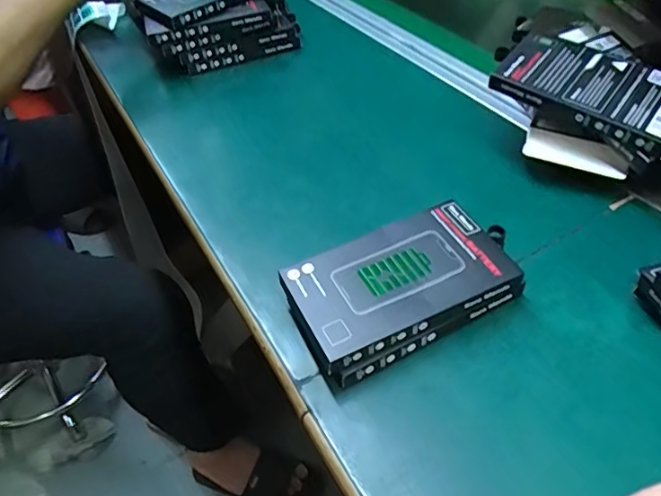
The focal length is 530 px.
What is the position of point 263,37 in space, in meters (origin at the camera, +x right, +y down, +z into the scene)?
(-0.073, -0.229, 0.577)

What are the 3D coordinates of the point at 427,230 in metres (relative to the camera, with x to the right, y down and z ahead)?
(0.063, -0.011, 0.344)

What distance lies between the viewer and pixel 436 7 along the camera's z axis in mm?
1622

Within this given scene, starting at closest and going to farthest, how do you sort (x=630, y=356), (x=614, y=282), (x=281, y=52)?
(x=630, y=356) → (x=614, y=282) → (x=281, y=52)

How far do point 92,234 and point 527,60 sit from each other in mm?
1375

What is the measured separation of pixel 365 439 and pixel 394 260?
0.357 feet

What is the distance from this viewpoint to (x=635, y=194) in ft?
1.280

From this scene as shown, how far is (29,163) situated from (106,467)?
0.573 metres

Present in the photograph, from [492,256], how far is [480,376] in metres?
0.075

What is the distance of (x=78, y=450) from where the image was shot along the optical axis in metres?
0.984

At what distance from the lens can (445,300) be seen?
1.006 ft

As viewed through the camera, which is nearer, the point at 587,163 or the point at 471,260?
the point at 471,260

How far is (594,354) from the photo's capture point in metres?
0.307

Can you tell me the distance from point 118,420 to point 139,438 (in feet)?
0.186

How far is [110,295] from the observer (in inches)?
30.67

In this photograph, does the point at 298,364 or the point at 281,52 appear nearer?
the point at 298,364

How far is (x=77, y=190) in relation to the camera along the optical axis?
915mm

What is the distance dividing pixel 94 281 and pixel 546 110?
622 mm

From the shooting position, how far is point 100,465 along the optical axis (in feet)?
3.269

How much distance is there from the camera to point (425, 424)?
0.282 metres

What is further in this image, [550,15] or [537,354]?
[550,15]

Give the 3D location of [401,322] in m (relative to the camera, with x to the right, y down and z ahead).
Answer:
(0.040, 0.042, 0.299)

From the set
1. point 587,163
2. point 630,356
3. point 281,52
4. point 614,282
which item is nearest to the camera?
point 630,356
